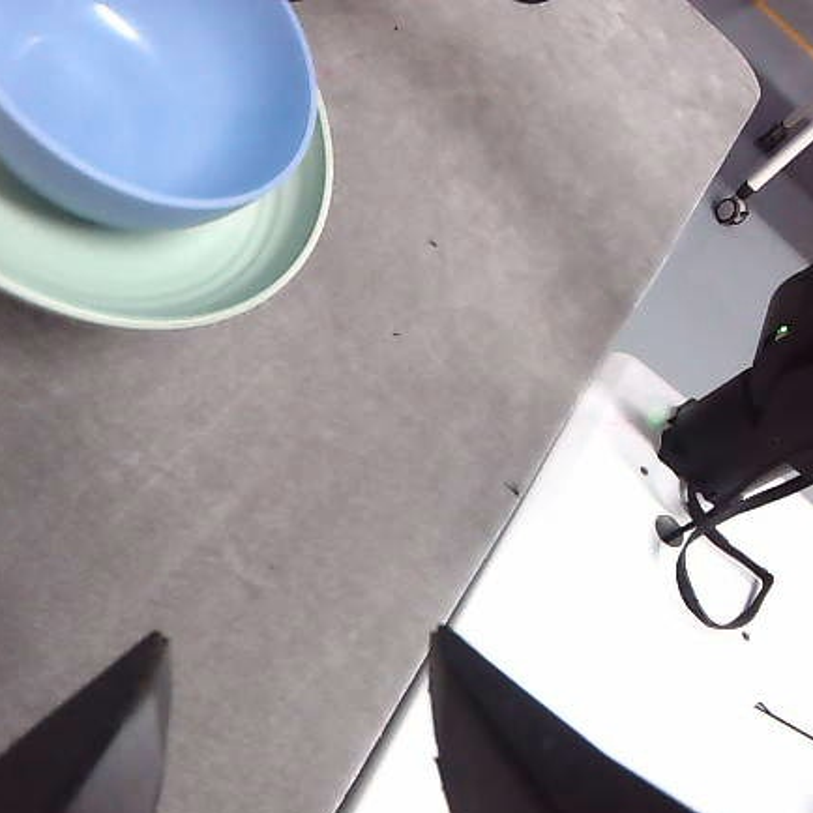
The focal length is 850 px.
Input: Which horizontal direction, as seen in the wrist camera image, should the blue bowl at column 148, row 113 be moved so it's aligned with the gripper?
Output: right
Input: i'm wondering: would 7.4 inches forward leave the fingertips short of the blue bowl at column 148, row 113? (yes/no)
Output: yes
